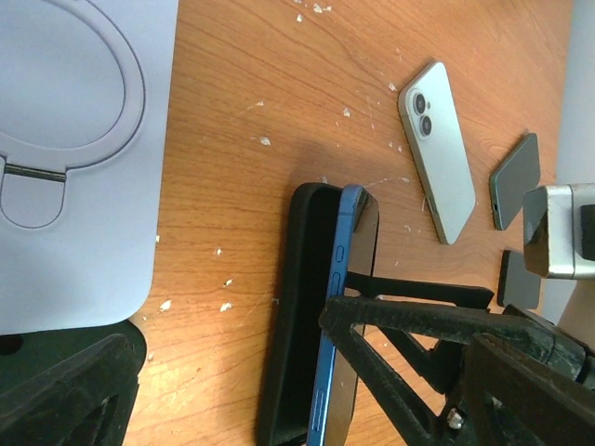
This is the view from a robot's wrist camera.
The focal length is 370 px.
Question: Not the pixel distance, the real one: how far is pixel (72, 254) from the pale phone at (437, 150) (m)?
Answer: 0.267 m

Question: In three-dimensional space, how far apart are pixel (212, 64) and pixel (441, 366) (m)?
Answer: 0.200 m

Question: Nearer to camera: the pale phone at (437, 150), or pixel (72, 254)?
Answer: Pixel (72, 254)

Question: Would pixel (212, 64) be farther from the viewpoint than pixel (132, 166)? Yes or no?
Answer: Yes

Question: So how far away from us is pixel (424, 295) in this picture (m)?
Answer: 0.180 m

